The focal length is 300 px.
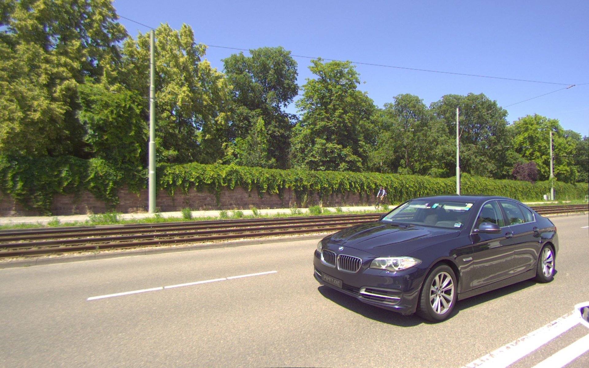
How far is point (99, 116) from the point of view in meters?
16.2

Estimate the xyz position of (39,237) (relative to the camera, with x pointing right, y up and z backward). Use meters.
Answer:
(-8.28, -1.57, -9.71)

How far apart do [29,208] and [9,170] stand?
1.99 metres

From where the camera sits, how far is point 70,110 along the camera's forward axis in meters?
17.5

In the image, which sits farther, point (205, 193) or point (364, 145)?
point (364, 145)

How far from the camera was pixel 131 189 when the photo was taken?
1781cm

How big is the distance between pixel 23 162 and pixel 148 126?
22.1 feet

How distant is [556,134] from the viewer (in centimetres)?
5452

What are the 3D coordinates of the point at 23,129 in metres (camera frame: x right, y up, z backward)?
(-13.44, 2.70, -14.87)

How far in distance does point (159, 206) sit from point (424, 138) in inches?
1326

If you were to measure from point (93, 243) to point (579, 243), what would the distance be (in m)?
14.2

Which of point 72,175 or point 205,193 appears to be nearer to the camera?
point 72,175

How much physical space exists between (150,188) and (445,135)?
124ft

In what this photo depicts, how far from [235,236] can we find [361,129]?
2802 centimetres

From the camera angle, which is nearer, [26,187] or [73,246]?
[73,246]

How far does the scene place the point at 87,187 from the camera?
54.9ft

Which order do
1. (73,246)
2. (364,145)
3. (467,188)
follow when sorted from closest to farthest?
(73,246) < (364,145) < (467,188)

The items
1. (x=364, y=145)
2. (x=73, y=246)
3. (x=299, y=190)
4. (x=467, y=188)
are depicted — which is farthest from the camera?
(x=467, y=188)

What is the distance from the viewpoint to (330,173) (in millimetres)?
25439

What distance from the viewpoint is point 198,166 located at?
65.2 ft

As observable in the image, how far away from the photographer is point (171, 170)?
18.9m

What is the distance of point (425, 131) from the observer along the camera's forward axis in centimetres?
3924

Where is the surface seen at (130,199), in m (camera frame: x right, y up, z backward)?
(-9.85, -0.76, -17.95)
